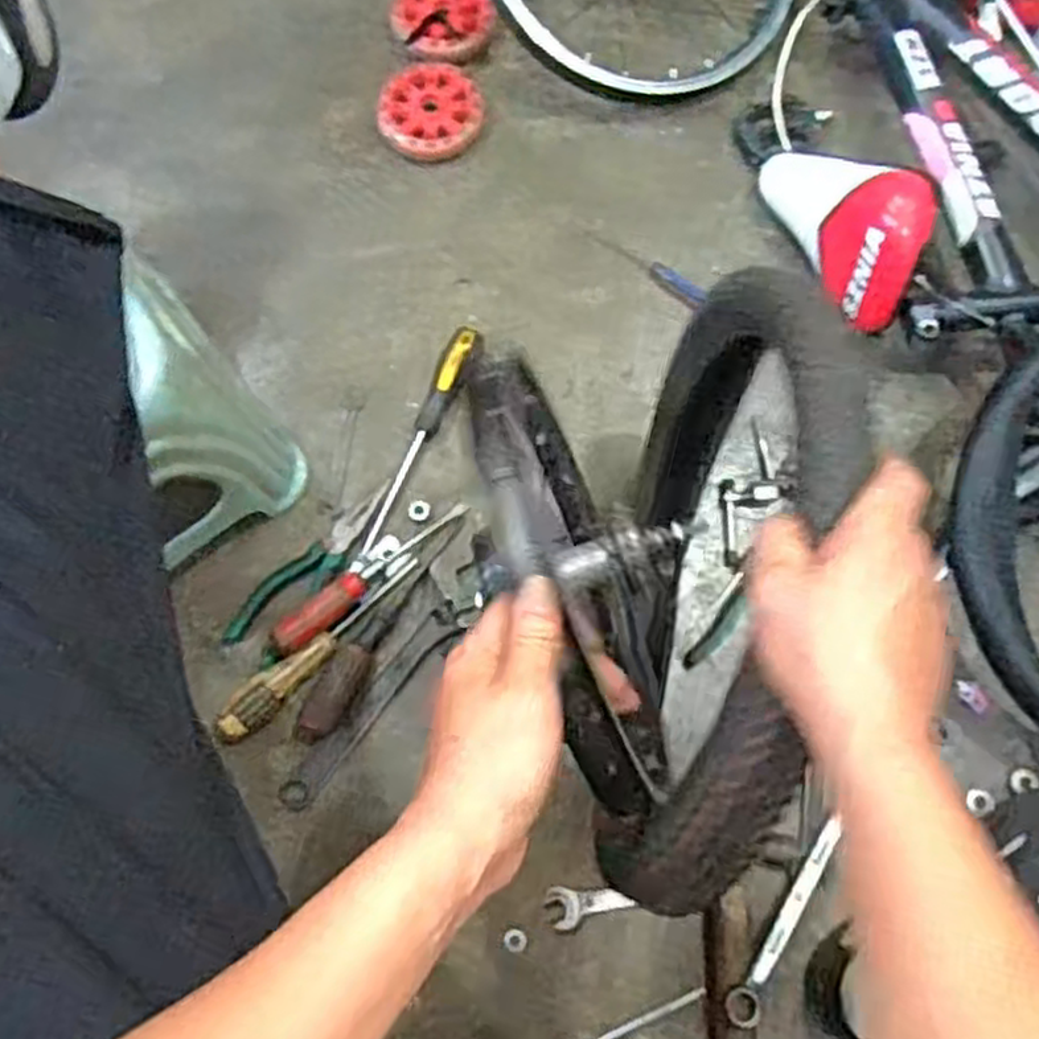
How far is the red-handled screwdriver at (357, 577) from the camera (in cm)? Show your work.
Edge pixels: (269, 649), (465, 507)
True size across the line of sight ≈ 19.8 cm
Size in the image = √((465 - 269)² + (649 - 507)²) = 242 px
Focal length ≈ 940 px
Depth = focal length × true size / size in the image = 940 × 19.8 / 242 = 76.9 cm
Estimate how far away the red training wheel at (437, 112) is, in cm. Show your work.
Edge pixels: (375, 112), (484, 112)
True size across the line of sight ≈ 10.4 cm
Size in the image = 484 - 375 = 109 px
Depth = focal length × true size / size in the image = 940 × 10.4 / 109 = 89.7 cm
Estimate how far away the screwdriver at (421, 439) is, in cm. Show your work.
Edge pixels: (469, 325), (367, 556)
True size across the line of sight ≈ 21.8 cm
Size in the image = √((469 - 367)² + (556 - 325)²) = 253 px
Depth = focal length × true size / size in the image = 940 × 21.8 / 253 = 81.0 cm
